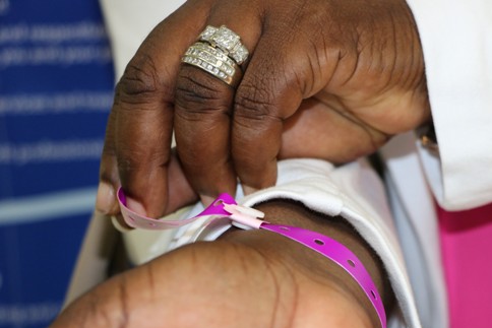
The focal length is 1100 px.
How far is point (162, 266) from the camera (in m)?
0.315
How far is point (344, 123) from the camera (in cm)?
43.8
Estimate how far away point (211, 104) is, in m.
0.387
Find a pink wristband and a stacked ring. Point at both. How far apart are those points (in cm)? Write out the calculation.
Pink wristband: pixel (286, 231), depth ≈ 36.5 cm
Stacked ring: pixel (213, 62), depth ≈ 38.4 cm
Difference in the image plane ≈ 6.4 cm
Depth difference = 38.4 - 36.5 = 1.9 cm
Total distance = sqrt(difference in the image plane^2 + depth difference^2) = sqrt(6.4^2 + 1.9^2) = 6.7 cm
